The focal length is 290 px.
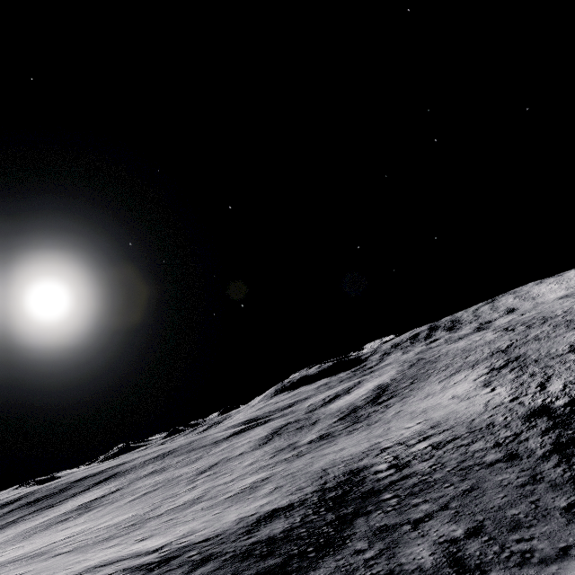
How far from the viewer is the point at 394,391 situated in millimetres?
45188

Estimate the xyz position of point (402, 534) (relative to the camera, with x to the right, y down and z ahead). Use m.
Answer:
(4.46, 9.60, 11.20)

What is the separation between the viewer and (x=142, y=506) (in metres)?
28.3

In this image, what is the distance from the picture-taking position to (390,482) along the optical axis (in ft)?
52.5

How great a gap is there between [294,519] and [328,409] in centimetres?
4143

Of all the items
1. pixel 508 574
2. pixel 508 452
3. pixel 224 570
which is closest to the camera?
pixel 508 574

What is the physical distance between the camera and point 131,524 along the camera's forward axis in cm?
2209

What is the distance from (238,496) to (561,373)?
92.4ft

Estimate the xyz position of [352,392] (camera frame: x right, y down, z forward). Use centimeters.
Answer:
(1433, 2303, 6325)

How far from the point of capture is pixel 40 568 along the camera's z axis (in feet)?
54.6

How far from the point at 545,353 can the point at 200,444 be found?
2616 inches

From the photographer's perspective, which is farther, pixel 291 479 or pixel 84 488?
pixel 84 488

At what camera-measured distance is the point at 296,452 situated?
2966cm

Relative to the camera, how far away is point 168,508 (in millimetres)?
23703

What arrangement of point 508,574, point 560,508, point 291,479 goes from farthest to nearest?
point 291,479 > point 560,508 > point 508,574

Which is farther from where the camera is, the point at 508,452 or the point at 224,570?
the point at 508,452

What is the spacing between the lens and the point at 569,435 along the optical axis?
48.7 feet

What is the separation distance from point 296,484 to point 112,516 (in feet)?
71.2

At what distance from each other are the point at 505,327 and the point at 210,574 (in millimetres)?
73975

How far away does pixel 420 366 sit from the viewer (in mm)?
57219

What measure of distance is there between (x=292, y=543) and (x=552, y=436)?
1453cm

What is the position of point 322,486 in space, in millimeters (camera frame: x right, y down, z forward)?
(2192, 12611, 18219)

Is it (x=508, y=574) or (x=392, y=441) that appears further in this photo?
(x=392, y=441)
